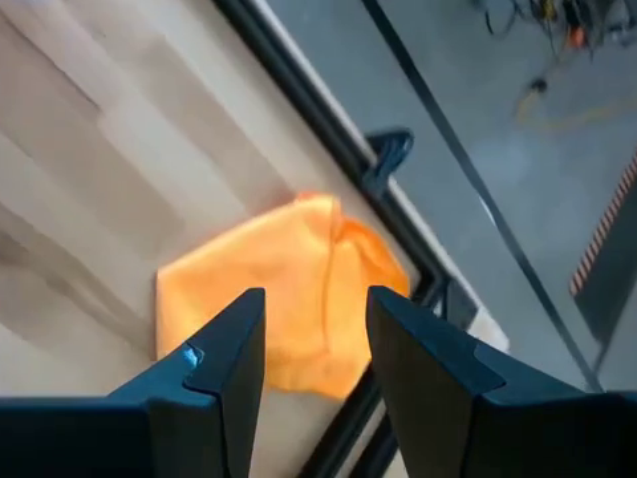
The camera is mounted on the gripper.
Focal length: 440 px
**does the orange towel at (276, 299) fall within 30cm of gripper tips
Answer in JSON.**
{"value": true}

